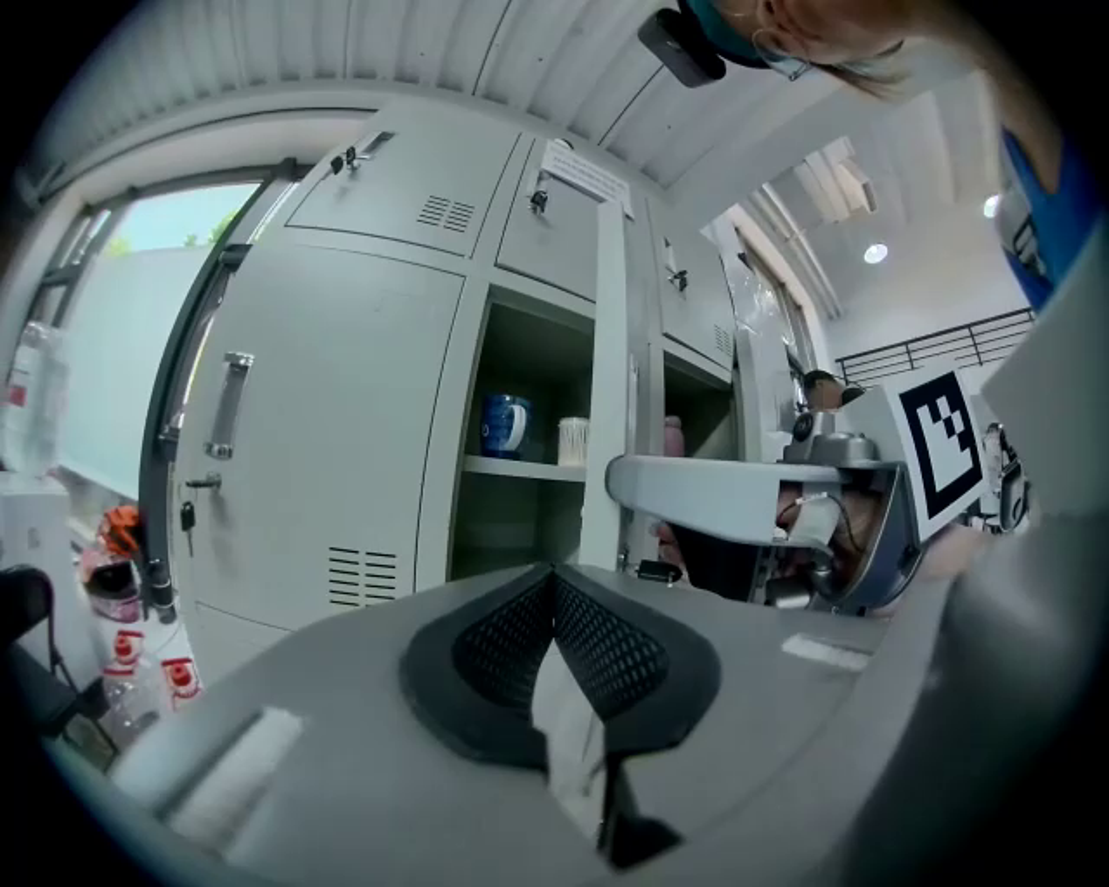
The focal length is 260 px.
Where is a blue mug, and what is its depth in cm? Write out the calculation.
Position in the image: (506, 414)
Endpoints: (482, 425), (526, 428)
Span in pixels = √((526 − 482)² + (428 − 425)²) = 44 px
True span ≈ 6.5 cm
Depth = focal length × true span / span in pixels = 260 × 6.5 / 44 = 38.4 cm
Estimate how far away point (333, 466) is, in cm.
20.5
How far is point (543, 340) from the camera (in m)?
0.419
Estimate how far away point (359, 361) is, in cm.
22.4
